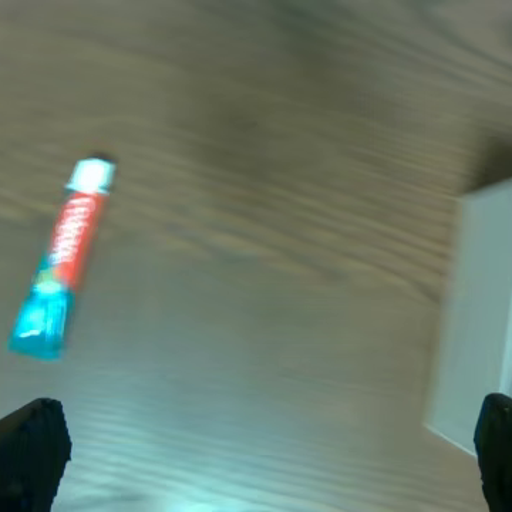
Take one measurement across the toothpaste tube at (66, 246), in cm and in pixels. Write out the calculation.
Actual size ≈ 15.1 cm
Opposite edges: (33, 355), (94, 156)
Apparent size = √((94 - 33)² + (355 - 156)²) = 208 px
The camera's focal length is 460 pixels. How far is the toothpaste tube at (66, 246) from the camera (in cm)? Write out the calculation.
Depth = focal length · actual size / apparent size = 460 · 15.1 / 208 = 33.4 cm
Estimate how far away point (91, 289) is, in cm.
34.2
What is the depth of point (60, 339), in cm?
33.5
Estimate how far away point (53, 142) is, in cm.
34.5
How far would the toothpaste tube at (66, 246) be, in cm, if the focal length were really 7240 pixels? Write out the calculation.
Depth = focal length · actual size / apparent size = 7240 · 15.1 / 208 = 525.6 cm
